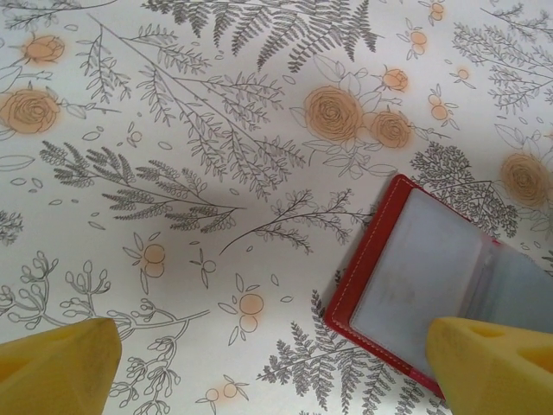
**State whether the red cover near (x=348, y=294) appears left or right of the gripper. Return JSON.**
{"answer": "right"}

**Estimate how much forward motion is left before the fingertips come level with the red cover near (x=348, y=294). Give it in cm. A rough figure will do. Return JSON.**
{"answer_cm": 8}

